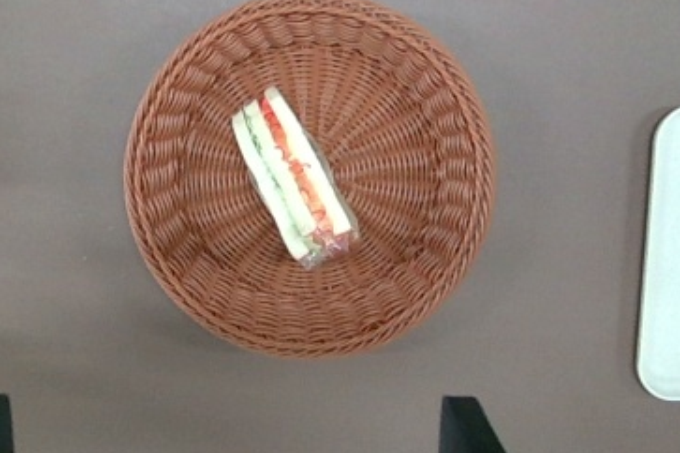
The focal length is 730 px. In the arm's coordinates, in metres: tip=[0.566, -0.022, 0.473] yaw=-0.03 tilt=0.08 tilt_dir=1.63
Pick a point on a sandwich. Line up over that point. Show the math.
Sandwich: at (291, 175)
Going straight down, the gripper lands at: (270, 202)
Offset right in the picture ≈ 0.015 m
Offset up in the picture ≈ 0.019 m
Picture right, in the arm's axes = (cos(yaw), sin(yaw)) = (cos(-0.03), sin(-0.03)) = (1.000, -0.030)
Picture up, in the arm's axes = (-sin(yaw), cos(yaw)) = (0.030, 1.000)
Move = offset right × picture right + offset up × picture up = 0.015 × (1.000, -0.030) + 0.019 × (0.030, 1.000) = (0.016, 0.019) m
Target = tip + move = (0.566, -0.022) + (0.016, 0.019) = (0.582, -0.003) m
Length of the move = √(0.016² + 0.019²) = 0.025 m
Lined up to begin with (within 0.02 m)? 0.025 ≥ 0.02, so no
